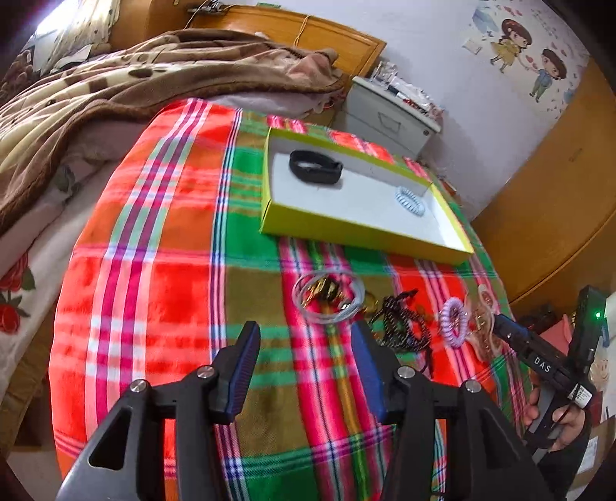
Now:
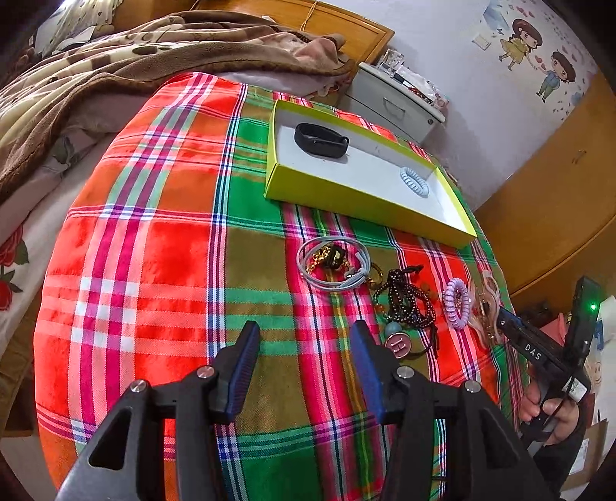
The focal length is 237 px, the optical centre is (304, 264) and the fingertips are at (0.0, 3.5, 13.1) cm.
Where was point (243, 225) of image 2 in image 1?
[240, 263]
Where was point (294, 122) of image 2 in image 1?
[289, 149]
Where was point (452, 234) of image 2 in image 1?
[449, 253]
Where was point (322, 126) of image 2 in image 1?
[316, 152]
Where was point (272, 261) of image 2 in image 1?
[269, 298]
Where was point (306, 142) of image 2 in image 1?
[300, 171]
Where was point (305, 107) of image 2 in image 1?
[299, 133]
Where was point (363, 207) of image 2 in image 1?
[358, 237]
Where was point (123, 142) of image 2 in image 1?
[121, 178]
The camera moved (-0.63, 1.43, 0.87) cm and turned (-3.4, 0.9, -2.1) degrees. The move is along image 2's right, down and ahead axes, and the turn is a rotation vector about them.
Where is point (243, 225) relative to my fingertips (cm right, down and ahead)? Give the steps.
Match in image 1: (240, 263)
Lens distortion: small
Corrected for the turn = (240, 263) rotated by (3.4, -0.9, 2.1) degrees = (236, 246)
Parallax in y = 246 - 225 = 21 px
Pixels from centre = 246 - 264 = -18 px
Depth = (focal length * move down - pixels from centre * move ahead) / parallax = (237 * 1.43 - (-18) * 0.87) / 21 = (338.91 - (-15.66)) / 21 = 354.57 / 21 = 16.9 cm
Right of the camera: about -4.5 cm
Down from the camera: about -2.9 cm
From the fingertips = (right, down, depth) - fingertips = (-4.5, -2.9, 16.9) - (0.0, 3.5, 13.1) = (-4.5, -6.4, 3.8) cm
Between the fingers? no
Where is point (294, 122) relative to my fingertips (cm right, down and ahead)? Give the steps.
Match in image 1: (289, 149)
Lens distortion: too large to triangulate
Estimated depth: about 25.8 cm
Right of the camera: about -1.2 cm
Down from the camera: about -17.8 cm
From the fingertips = (right, down, depth) - fingertips = (-1.2, -17.8, 25.8) - (0.0, 3.5, 13.1) = (-1.2, -21.3, 12.7) cm
Between the fingers? no
